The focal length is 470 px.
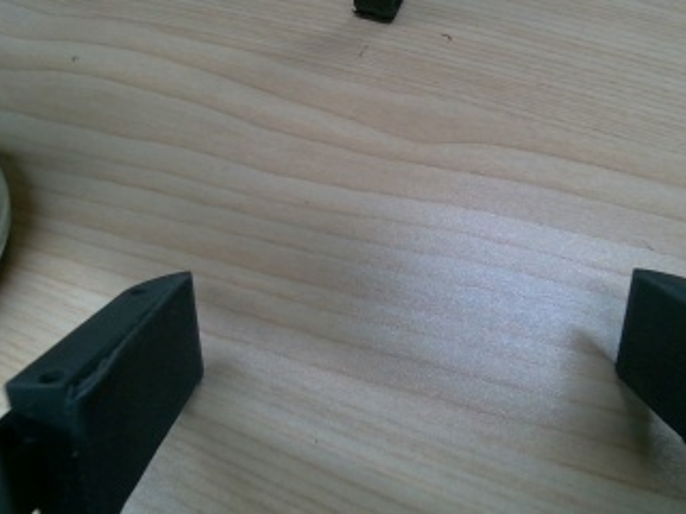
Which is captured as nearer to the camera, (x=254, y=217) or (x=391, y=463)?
(x=391, y=463)

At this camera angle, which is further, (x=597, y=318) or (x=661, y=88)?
(x=661, y=88)

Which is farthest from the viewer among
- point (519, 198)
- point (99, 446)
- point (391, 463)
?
point (519, 198)

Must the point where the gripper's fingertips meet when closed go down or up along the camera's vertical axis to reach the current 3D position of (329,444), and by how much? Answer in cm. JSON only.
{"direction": "down", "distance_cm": 4.5}

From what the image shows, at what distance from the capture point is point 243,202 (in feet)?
0.522

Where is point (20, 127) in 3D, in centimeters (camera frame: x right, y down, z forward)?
(-12.3, -5.0, 18.2)

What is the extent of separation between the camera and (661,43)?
16.9 centimetres

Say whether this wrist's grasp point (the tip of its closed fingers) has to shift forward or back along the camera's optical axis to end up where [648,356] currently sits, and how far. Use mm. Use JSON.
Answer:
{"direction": "back", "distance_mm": 24}

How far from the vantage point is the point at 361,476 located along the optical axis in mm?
123

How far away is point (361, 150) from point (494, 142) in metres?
0.046

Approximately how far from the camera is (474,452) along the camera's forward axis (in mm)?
122

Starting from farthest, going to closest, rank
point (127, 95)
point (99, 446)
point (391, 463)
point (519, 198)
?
1. point (127, 95)
2. point (519, 198)
3. point (391, 463)
4. point (99, 446)

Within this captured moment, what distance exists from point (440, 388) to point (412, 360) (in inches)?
0.43

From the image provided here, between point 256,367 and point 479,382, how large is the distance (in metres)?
0.064

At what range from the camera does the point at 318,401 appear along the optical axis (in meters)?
0.132

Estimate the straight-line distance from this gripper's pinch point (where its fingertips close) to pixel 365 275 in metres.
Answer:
0.033

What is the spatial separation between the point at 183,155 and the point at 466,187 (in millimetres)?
100

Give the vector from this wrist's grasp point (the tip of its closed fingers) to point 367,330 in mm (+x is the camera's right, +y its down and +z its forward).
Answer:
(-6, 15, 26)

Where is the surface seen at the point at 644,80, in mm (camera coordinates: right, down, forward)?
(109, -64, 163)

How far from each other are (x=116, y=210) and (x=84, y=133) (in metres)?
0.039

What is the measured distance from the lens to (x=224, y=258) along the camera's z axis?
0.152 meters

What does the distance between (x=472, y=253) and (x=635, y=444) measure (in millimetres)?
67

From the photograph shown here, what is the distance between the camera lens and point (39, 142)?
0.586 ft

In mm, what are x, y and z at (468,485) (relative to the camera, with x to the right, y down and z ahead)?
(33, 60, 120)

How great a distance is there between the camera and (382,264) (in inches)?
5.71

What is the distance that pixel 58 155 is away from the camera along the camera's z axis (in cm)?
17.5
